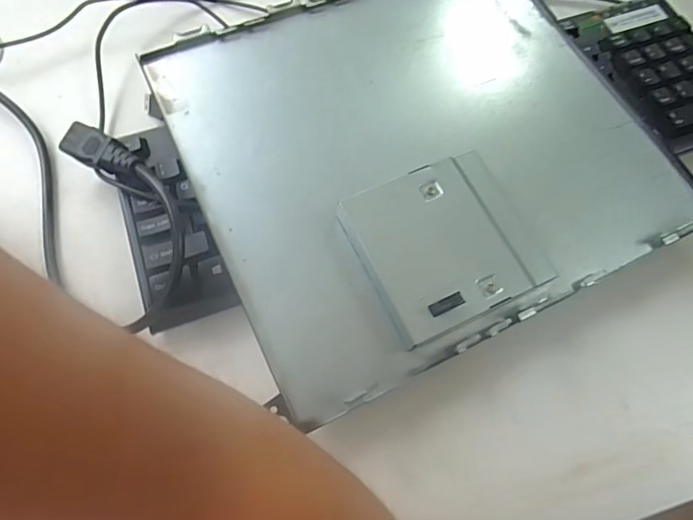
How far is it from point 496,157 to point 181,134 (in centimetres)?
20.2

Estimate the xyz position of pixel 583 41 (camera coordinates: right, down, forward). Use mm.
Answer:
(180, -167, 349)

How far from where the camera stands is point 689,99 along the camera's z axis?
0.325 meters

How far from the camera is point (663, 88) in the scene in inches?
12.99

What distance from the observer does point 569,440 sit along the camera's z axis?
26.0 centimetres

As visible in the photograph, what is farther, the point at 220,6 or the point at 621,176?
the point at 220,6

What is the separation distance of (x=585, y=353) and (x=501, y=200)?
0.105 meters

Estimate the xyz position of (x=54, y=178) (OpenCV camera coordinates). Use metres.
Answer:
(-0.207, -0.058, 0.316)

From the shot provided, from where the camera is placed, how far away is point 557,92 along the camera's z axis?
31.9cm

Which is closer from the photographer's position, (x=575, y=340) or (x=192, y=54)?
(x=575, y=340)

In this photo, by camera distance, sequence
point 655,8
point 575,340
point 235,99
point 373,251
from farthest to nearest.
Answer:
point 655,8, point 235,99, point 575,340, point 373,251

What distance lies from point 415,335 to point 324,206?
0.098 metres

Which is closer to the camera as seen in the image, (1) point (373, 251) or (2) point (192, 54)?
(1) point (373, 251)

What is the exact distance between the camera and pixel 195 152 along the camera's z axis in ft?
0.933

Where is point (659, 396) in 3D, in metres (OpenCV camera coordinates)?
(0.180, 0.079, 0.267)

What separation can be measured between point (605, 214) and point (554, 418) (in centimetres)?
13.0

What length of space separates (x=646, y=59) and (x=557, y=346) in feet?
0.748

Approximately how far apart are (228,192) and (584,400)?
0.805 ft

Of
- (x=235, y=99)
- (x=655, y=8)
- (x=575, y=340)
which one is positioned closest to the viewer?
(x=575, y=340)

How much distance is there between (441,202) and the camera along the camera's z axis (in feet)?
0.879

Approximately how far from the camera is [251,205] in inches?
10.92

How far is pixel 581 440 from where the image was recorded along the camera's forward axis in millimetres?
259

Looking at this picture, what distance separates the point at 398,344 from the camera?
0.251 m
